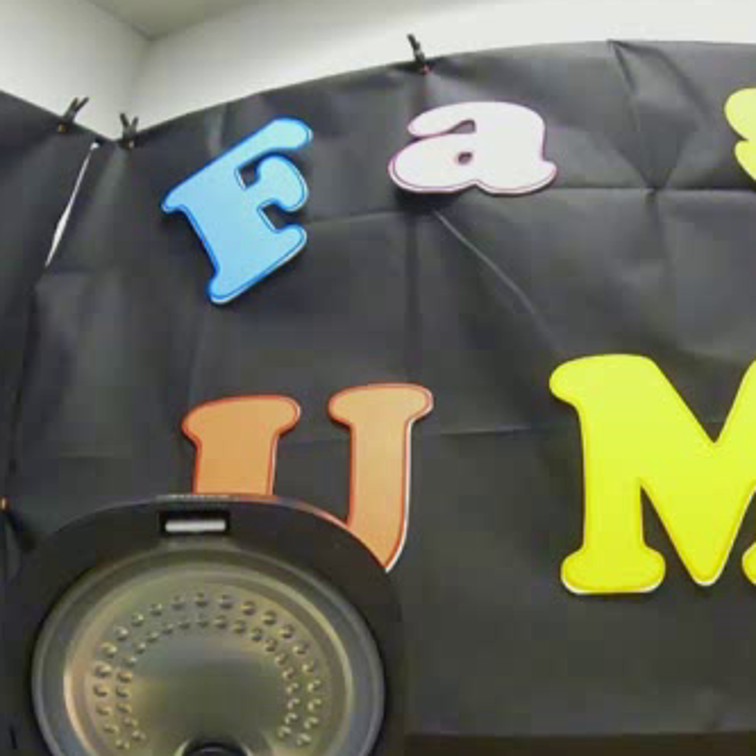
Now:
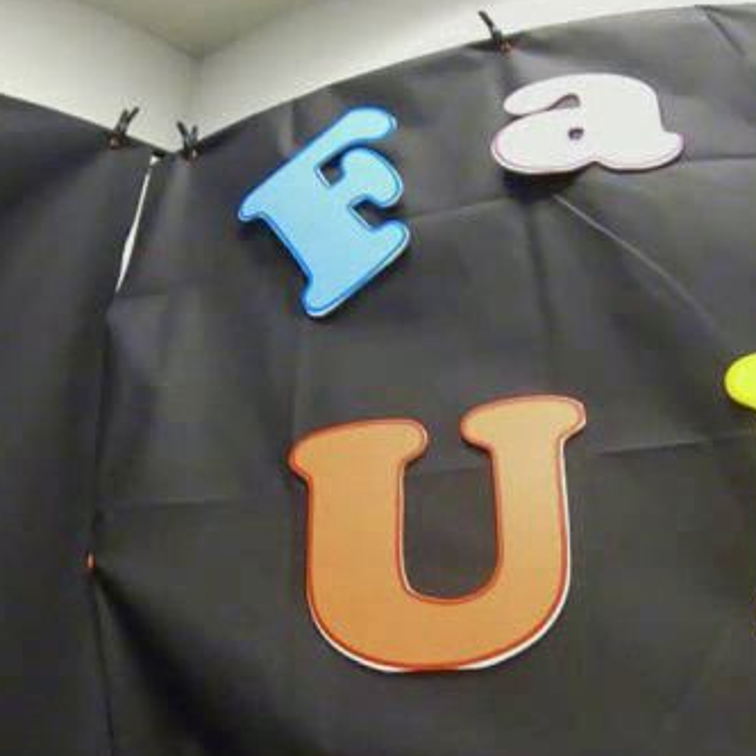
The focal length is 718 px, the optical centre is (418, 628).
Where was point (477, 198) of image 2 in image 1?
[370, 209]
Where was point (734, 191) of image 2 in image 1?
[590, 217]
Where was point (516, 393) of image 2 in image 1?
[378, 380]
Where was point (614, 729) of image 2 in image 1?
[430, 662]
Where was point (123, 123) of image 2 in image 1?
[73, 112]
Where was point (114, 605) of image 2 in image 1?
[20, 542]
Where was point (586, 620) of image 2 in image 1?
[417, 570]
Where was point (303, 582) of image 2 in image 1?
hidden
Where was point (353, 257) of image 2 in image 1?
[255, 254]
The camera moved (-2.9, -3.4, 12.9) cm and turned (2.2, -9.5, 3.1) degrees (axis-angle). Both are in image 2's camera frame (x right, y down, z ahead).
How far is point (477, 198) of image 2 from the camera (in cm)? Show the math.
Match in image 1: (370, 209)
Lens distortion: too large to triangulate
Estimated depth ~ 66.1 cm
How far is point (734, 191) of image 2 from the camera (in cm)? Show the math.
Match in image 1: (590, 217)
Lens distortion: too large to triangulate
Estimated depth ~ 52.5 cm
